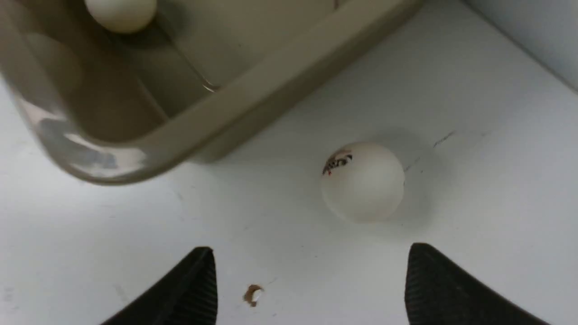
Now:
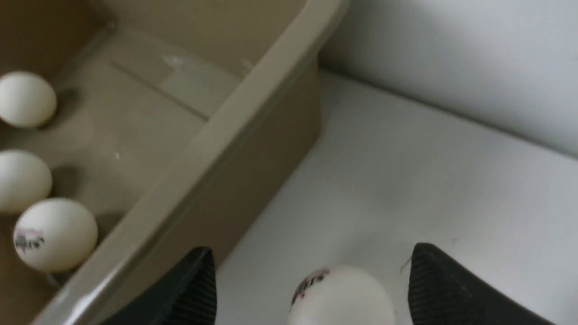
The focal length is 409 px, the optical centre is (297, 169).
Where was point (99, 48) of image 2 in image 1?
out of view
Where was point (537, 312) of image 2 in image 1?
[504, 209]
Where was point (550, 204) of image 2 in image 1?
[538, 144]
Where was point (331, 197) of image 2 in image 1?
[379, 89]
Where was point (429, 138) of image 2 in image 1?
[469, 69]
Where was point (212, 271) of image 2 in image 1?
on the gripper
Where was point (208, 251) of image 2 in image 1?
on the gripper
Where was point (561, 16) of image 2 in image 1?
out of view
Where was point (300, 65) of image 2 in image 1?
out of view
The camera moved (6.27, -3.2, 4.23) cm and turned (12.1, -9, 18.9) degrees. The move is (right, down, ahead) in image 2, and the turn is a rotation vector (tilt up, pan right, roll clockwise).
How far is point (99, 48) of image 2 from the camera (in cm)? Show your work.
In image 1: out of view, so can't triangulate
Estimated depth ≈ 34.9 cm
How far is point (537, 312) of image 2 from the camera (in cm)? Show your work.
In image 1: (504, 209)
Lens distortion: small
Without the rotation = (504, 209) rotated by (-12.1, 9, -18.9) degrees = (616, 215)
Parallax in y = 215 - 312 = -97 px
Pixels from centre = 215 - 169 = 46 px
Depth = (focal length * move down - pixels from centre * move ahead) / parallax = (409 * (-3.2) - 46 * 4.23) / (-97) = (-1308.8 - 194.58) / (-97) = -1503.38 / (-97) = 15.5 cm
